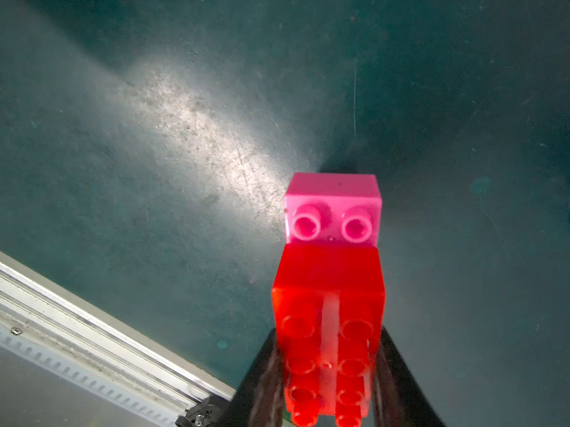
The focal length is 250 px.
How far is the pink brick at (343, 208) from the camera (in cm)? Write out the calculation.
Actual span: about 3.3 cm
Edges: (284, 207), (380, 210)
Apparent span = sqrt((380 - 284)^2 + (210 - 207)^2) = 96 px
Distance from the camera = focal length * actual span / apparent span = 250 * 3.3 / 96 = 8.6 cm
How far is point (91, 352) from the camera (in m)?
0.283
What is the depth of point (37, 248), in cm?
22.6
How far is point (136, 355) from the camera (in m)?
0.282
